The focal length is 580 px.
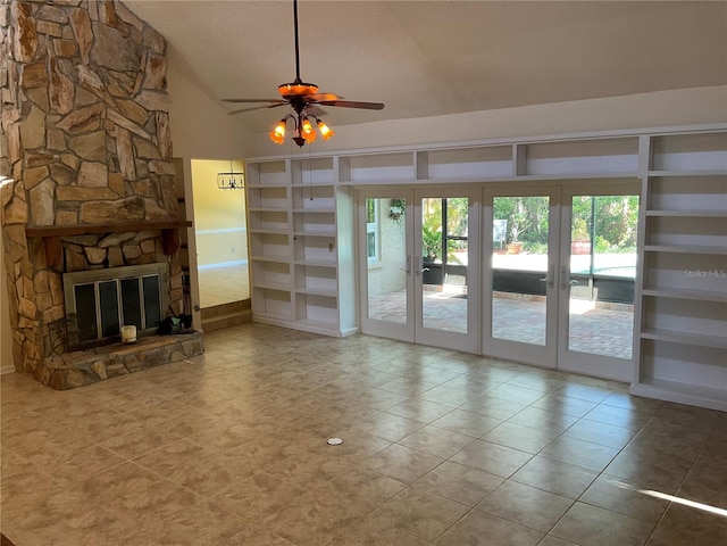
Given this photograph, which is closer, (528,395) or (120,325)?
(528,395)

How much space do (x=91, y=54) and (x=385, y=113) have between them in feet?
10.2

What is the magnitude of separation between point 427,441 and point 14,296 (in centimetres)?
454

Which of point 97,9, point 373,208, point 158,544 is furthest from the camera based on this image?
point 373,208

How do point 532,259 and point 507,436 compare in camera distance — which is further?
point 532,259

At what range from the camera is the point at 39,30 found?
545 cm

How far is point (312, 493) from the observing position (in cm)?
360

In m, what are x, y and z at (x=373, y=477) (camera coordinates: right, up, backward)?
(0.06, -1.34, -3.78)

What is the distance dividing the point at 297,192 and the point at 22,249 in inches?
128

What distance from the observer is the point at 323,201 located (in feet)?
24.7

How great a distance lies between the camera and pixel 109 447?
4289mm

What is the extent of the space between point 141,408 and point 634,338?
4410 millimetres

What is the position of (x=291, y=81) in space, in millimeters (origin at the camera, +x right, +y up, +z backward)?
(-808, 2144, -6449)

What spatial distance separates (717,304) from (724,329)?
0.71ft

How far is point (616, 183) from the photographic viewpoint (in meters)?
5.33

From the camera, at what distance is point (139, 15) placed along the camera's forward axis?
6.05 m

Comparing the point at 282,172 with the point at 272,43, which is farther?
the point at 282,172

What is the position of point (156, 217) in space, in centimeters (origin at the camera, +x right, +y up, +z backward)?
(-234, 62, -650)

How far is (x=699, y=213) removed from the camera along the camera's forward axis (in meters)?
4.61

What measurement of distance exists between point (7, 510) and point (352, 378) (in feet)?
10.1

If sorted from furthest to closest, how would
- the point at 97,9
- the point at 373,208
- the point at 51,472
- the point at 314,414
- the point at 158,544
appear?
the point at 373,208
the point at 97,9
the point at 314,414
the point at 51,472
the point at 158,544

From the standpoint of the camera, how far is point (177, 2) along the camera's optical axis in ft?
18.7

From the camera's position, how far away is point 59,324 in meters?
5.77
